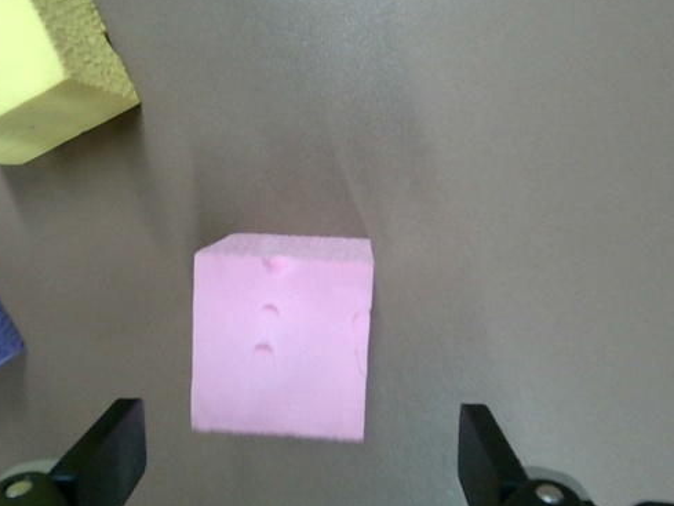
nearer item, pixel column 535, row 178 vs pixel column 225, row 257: Pixel column 225, row 257.
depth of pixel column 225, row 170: 9 inches.
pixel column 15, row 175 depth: 9 inches.
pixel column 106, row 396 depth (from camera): 10 inches.
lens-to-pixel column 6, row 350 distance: 9 inches.
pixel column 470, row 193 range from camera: 9 inches.
